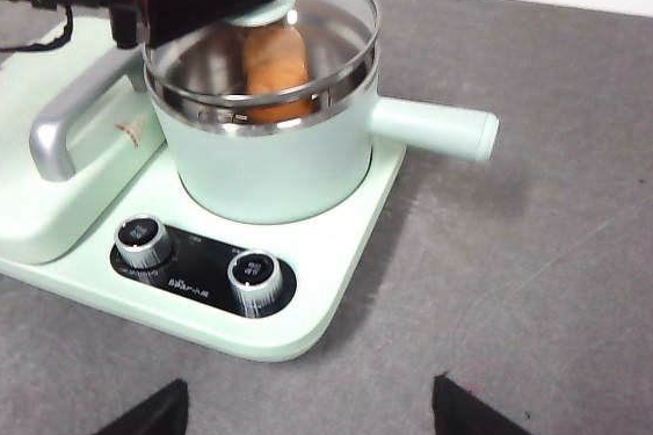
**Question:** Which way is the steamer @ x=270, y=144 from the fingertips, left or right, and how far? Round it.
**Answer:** Laterally, the steamer @ x=270, y=144 lies away from the gripper tips by 2 cm left.

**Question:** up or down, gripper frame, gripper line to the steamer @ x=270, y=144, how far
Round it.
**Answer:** The gripper's vertical error to the steamer @ x=270, y=144, expressed in its own frame, is 3 cm up.

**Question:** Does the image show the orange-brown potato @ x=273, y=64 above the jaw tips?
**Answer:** Yep.

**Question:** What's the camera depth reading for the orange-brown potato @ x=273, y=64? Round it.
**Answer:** The z-distance from the camera to the orange-brown potato @ x=273, y=64 is 34 cm.

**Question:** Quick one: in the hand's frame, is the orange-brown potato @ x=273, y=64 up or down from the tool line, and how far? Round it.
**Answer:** In the end effector's frame, the vertical correction needed to align with the orange-brown potato @ x=273, y=64 is 7 cm up.

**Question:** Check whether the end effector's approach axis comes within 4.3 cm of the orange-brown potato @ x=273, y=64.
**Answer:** Nope.

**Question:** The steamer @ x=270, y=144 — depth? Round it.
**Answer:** The depth of the steamer @ x=270, y=144 is 32 cm.

